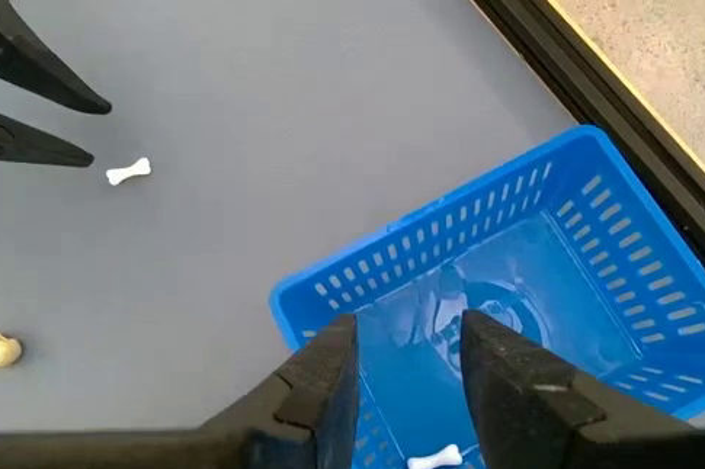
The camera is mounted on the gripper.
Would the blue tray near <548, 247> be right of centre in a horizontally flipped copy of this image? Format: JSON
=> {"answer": "no"}
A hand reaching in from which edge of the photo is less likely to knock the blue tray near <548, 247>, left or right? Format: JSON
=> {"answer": "left"}
